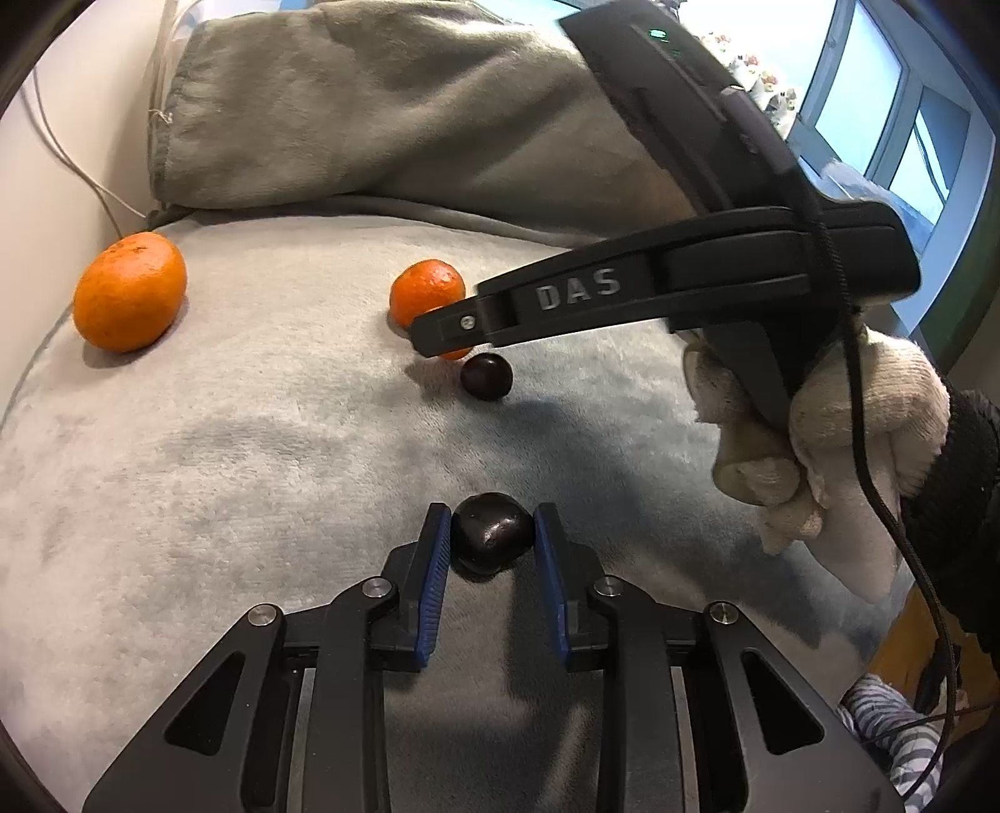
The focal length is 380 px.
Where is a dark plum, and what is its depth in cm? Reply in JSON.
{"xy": [492, 541], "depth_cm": 11.3}
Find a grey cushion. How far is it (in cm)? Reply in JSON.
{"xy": [219, 451], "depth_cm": 11.9}
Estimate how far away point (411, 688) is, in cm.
8.9
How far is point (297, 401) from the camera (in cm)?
14.6
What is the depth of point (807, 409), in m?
0.08
